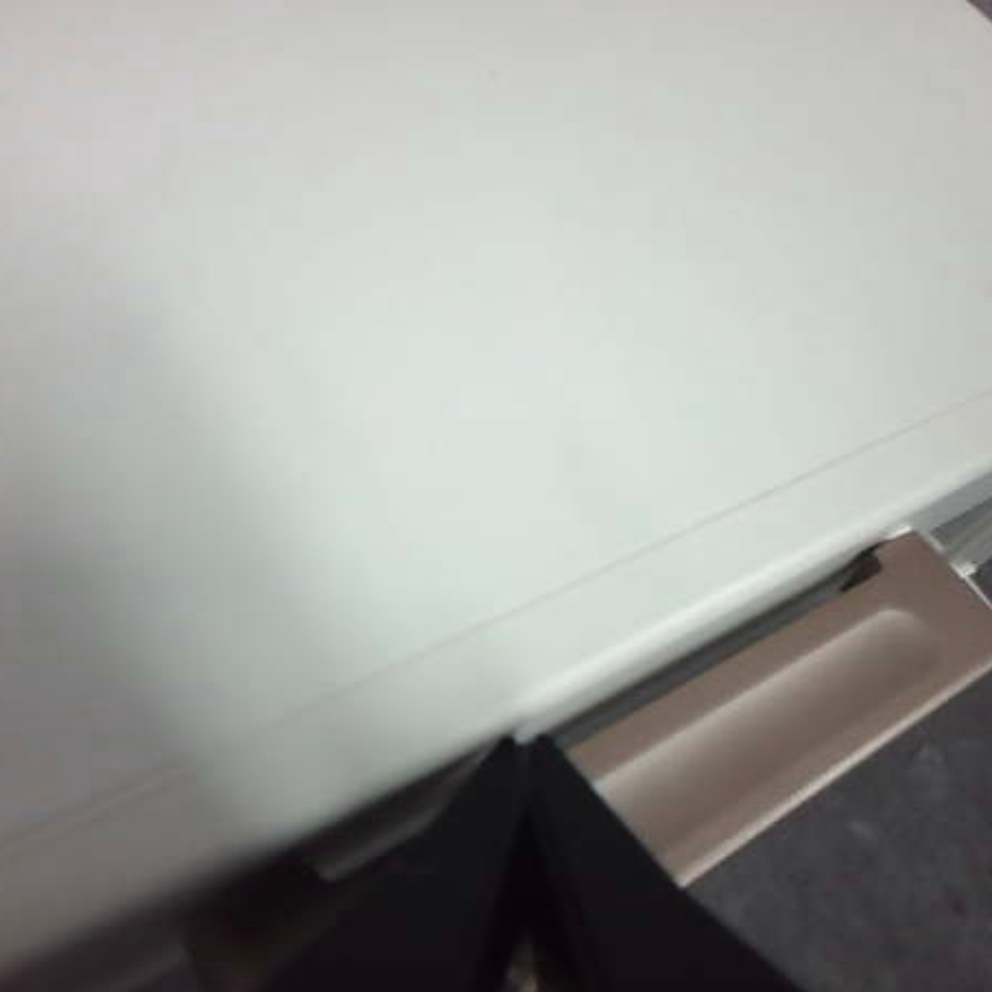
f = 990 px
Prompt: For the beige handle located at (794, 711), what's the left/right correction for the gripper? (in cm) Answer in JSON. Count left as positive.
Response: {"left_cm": -3.8}

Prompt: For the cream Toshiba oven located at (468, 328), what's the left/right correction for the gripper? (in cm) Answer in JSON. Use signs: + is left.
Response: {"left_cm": 1.0}

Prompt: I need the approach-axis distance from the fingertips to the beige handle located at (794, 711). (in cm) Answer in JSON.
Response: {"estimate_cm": 2.3}

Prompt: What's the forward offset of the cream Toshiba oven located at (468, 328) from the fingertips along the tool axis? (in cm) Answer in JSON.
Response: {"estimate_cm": 5.1}

